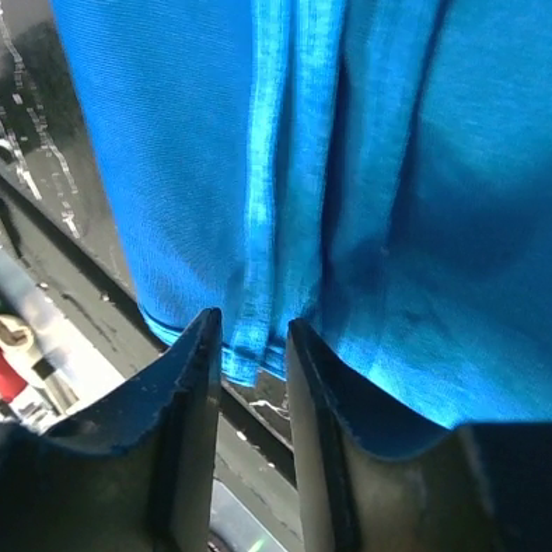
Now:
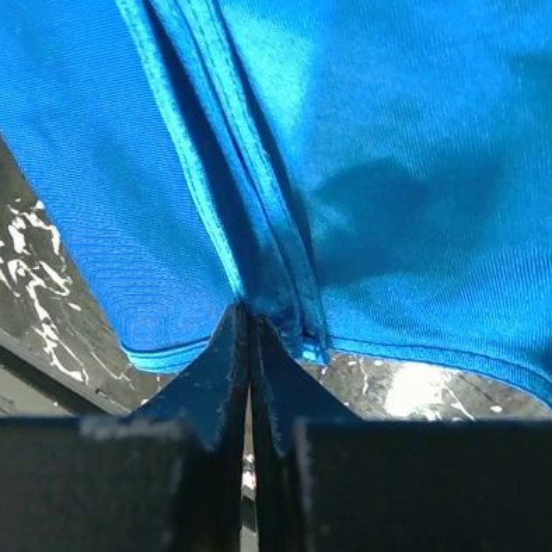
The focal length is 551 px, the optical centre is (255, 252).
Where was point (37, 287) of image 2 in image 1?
hidden
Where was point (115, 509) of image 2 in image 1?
on the gripper
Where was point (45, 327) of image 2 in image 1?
hidden
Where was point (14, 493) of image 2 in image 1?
on the gripper
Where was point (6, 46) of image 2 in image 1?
[224, 66]
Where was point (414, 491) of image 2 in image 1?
on the gripper
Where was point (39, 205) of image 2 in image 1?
hidden
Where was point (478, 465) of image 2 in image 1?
on the gripper
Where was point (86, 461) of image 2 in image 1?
on the gripper
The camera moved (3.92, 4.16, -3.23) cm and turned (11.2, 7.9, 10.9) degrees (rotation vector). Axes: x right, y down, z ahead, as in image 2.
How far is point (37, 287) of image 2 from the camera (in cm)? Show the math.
Match in image 1: hidden, so can't triangulate
Depth by eye ~ 23.9 cm
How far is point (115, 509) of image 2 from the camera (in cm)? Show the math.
Match in image 1: it moves with the camera, so can't triangulate
Depth by eye ~ 3.1 cm
